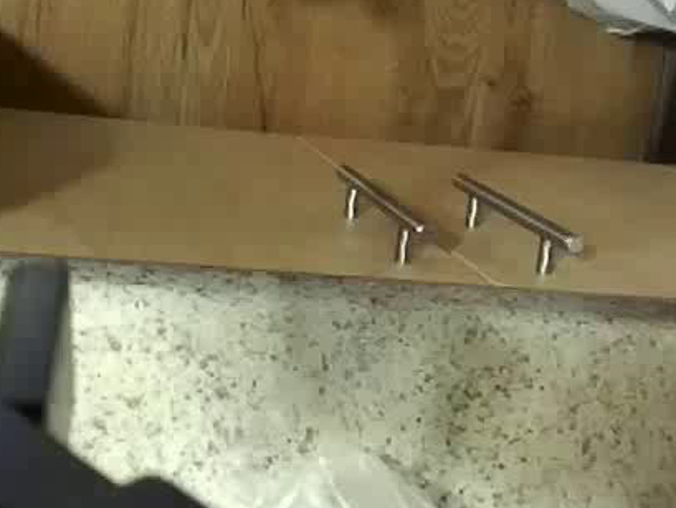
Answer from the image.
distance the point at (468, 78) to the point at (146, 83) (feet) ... 1.2
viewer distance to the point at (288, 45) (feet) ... 4.3
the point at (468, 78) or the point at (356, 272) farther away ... point at (468, 78)
